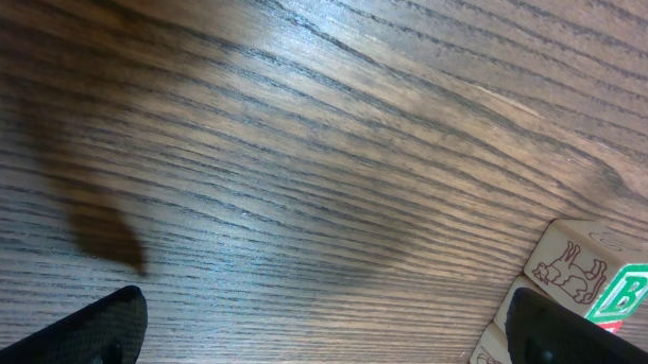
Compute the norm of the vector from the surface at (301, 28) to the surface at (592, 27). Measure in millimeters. roughly 94 millimeters
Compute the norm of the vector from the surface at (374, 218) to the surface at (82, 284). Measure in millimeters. roughly 91 millimeters
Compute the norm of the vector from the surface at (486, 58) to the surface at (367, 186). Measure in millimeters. roughly 52 millimeters
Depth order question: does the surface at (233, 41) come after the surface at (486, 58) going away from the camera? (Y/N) N
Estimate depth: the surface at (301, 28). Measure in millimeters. roughly 84 millimeters
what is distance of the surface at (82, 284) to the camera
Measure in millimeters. roughly 98 millimeters
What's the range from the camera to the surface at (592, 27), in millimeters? roughly 109 millimeters
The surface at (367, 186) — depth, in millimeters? roughly 111 millimeters
